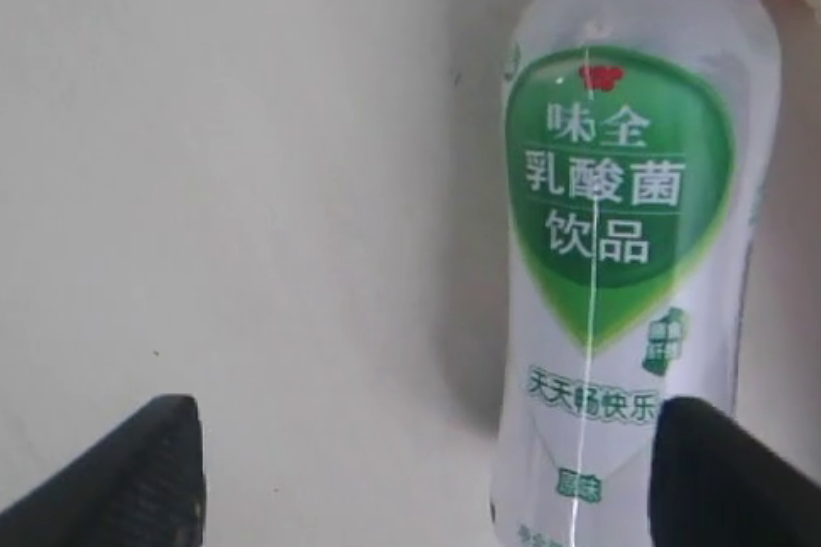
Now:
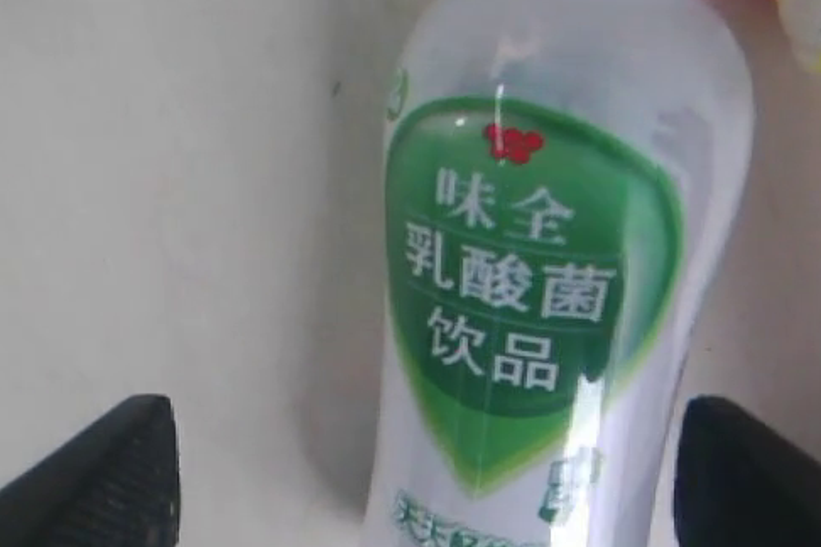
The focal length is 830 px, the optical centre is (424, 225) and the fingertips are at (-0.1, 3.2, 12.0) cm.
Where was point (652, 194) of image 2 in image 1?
[707, 105]
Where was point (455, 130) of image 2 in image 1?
[557, 75]
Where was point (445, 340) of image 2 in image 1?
[560, 234]
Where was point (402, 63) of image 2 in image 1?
[514, 39]
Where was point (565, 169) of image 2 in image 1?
[641, 91]
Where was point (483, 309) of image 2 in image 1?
[588, 204]
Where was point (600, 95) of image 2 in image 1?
[660, 38]
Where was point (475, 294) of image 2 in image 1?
[581, 194]
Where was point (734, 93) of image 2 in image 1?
[762, 35]
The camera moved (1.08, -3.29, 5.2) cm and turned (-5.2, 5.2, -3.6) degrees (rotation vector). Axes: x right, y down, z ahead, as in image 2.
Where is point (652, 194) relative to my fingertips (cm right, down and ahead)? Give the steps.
Match in image 1: (707, 105)
Lens distortion: small
Without the rotation = (707, 105) rotated by (5.2, -5.2, 3.6) degrees = (638, 47)
Disparity in y = 47 − 194 = -147 px
Pixels from centre = 47 − 225 = -178 px
Depth = (focal length × move down − pixels from centre × move ahead) / disparity = (830 × (-3.29) − (-178) × 5.2) / (-147) = (-2730.7 − (-925.6)) / (-147) = -1805.1 / (-147) = 12.3 cm
Right of the camera = (x − centre x) × depth / focal length = (652 − 424) × 12.3 / 830 = 3.4 cm
Down from the camera = (y − centre y) × depth / focal length = (194 − 225) × 12.3 / 830 = -0.5 cm
Offset = (right, down, depth) − fingertips = (3.4, -0.5, 12.3) − (-0.1, 3.2, 12.0) = (3.5, -3.7, 0.3) cm
Between the fingers? no
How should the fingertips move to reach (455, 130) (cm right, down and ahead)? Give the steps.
Match in image 1: (557, 75)
Lens distortion: small
Without the rotation = (557, 75) rotated by (5.2, -5.2, 3.6) degrees = (494, 4)
Disparity in y = 4 − 130 = -126 px
Pixels from centre = 4 − 225 = -221 px
Depth = (focal length × move down − pixels from centre × move ahead) / disparity = (830 × (-3.29) − (-221) × 5.2) / (-126) = (-2730.7 − (-1149.2)) / (-126) = -1581.5 / (-126) = 12.6 cm
Right of the camera = (x − centre x) × depth / focal length = (455 − 424) × 12.6 / 830 = 0.5 cm
Down from the camera = (y − centre y) × depth / focal length = (130 − 225) × 12.6 / 830 = -1.4 cm
Offset = (right, down, depth) − fingertips = (0.5, -1.4, 12.6) − (-0.1, 3.2, 12.0) = (0.6, -4.6, 0.6) cm
Between the fingers? no
